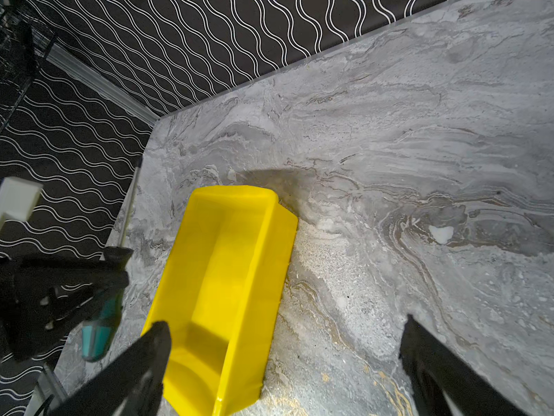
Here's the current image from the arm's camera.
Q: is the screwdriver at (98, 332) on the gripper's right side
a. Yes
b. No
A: b
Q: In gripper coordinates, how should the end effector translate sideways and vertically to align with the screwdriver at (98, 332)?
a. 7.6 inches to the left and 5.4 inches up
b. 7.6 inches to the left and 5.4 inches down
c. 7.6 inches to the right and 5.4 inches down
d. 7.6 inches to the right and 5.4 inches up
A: b
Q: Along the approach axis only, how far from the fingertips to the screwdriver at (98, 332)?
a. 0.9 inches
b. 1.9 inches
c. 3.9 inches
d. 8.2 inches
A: c
